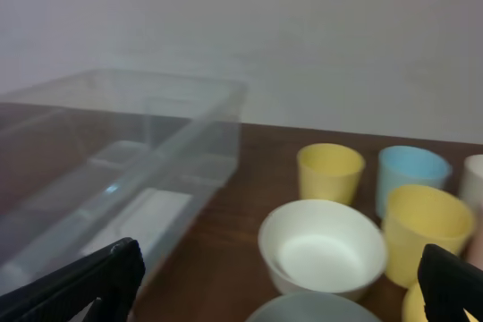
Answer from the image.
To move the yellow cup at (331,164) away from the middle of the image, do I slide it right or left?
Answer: Right.
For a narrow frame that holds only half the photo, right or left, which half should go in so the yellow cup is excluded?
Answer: Left.
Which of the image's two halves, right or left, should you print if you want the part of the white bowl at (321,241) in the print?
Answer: Right.
